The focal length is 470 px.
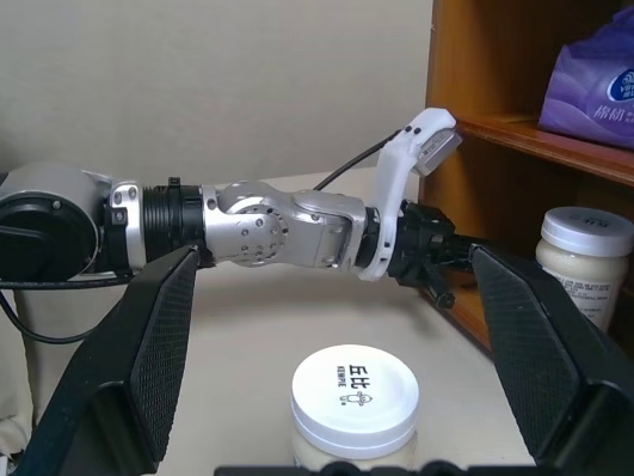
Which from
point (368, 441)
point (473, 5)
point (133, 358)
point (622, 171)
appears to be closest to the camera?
point (133, 358)

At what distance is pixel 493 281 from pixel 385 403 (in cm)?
11.5

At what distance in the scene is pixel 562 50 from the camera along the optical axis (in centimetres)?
31.4

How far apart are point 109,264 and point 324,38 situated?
78.0 cm

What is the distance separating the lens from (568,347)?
7.4 centimetres

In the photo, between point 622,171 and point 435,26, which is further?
point 435,26

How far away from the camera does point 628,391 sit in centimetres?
6.7

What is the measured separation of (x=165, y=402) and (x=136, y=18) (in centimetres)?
93.2

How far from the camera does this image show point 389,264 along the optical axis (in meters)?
0.353

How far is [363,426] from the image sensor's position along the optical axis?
0.188 meters

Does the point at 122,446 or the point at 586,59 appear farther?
the point at 586,59

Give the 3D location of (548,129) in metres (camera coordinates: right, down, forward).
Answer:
(0.159, -0.074, 0.327)

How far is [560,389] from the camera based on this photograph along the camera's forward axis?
0.073 meters

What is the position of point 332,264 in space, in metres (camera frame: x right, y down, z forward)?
(0.011, 0.020, 0.356)

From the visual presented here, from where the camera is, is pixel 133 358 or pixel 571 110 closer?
pixel 133 358

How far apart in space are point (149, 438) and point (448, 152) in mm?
305

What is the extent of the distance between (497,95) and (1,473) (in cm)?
113.3

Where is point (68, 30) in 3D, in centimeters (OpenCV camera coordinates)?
(-45.2, -37.8, 82.6)

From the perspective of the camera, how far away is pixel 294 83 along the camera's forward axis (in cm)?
96.0

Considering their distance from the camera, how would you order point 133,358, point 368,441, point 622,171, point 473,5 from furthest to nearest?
point 473,5 > point 622,171 > point 368,441 > point 133,358

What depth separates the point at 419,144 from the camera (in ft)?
1.067

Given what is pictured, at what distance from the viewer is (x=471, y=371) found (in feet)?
1.194

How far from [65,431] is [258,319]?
13.88 inches
